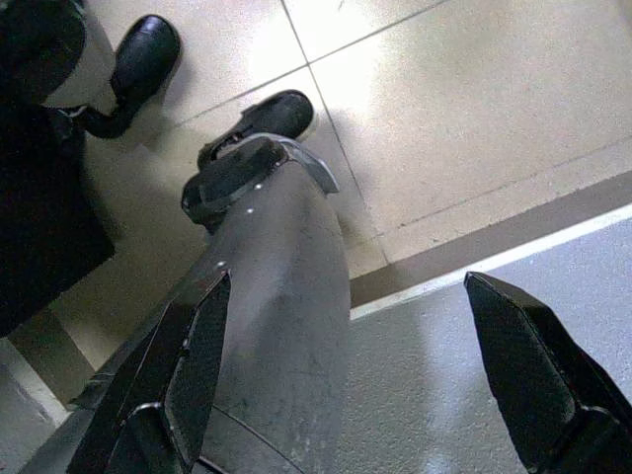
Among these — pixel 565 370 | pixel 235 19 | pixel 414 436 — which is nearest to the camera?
pixel 565 370

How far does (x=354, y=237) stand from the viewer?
27.96 inches

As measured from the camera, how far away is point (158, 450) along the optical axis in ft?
0.235

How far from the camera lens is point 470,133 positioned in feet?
2.100

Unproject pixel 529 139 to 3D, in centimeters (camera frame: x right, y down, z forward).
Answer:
(34.4, -14.5, 64.1)

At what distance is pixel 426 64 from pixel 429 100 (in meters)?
0.052

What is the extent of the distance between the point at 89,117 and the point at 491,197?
0.639m

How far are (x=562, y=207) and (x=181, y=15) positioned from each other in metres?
0.673

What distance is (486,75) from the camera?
61.0 centimetres

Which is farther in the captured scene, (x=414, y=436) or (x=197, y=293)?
(x=414, y=436)

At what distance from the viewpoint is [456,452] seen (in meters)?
0.410

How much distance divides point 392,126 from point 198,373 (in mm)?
606

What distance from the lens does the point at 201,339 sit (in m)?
0.086

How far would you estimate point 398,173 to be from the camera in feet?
2.179

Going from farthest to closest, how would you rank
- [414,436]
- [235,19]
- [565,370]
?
[235,19]
[414,436]
[565,370]

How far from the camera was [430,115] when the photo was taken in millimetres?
631

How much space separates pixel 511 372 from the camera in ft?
0.293

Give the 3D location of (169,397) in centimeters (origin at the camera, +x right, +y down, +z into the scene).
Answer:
(-2.6, 3.0, 7.0)

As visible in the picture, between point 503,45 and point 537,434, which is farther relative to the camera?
point 503,45

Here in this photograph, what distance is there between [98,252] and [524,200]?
71.5cm

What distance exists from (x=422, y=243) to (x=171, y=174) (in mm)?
444

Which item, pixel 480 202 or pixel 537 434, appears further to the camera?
pixel 480 202

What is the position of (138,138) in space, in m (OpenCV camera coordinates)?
(-0.288, -0.147, 0.645)
